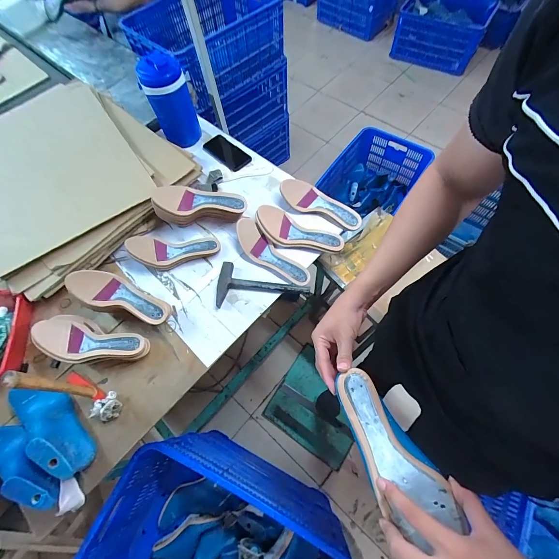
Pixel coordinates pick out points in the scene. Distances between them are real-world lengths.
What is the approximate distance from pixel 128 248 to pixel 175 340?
27.1 cm

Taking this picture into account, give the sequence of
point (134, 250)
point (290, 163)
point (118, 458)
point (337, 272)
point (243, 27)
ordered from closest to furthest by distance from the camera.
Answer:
point (118, 458), point (134, 250), point (337, 272), point (243, 27), point (290, 163)

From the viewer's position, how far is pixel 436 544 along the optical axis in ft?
0.92

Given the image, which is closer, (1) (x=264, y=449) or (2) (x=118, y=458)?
(2) (x=118, y=458)

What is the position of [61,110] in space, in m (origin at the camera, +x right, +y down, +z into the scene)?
(-0.736, -0.569, 0.974)

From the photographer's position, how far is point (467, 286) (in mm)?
351

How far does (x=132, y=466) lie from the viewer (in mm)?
784

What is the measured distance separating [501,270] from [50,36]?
7.275 ft

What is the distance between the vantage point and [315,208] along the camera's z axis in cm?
82.4

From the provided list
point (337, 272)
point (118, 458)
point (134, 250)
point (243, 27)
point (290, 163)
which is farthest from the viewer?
point (290, 163)

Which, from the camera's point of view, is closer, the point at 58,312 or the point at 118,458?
the point at 118,458

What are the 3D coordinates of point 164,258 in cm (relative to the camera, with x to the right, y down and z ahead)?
(-31.4, -5.6, 78.6)

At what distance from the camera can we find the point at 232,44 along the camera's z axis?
1232 millimetres

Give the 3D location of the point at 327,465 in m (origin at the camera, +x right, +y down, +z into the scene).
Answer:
(0.205, 0.792, 1.228)

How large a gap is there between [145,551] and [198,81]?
1.79 metres

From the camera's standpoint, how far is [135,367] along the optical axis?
27.14 inches

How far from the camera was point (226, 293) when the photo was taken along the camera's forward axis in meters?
0.74

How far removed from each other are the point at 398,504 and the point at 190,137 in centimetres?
116.4

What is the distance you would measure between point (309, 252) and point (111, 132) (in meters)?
0.86

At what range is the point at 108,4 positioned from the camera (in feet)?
5.77

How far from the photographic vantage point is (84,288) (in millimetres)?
660

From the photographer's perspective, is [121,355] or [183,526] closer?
[121,355]

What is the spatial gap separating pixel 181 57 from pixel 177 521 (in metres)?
1.66
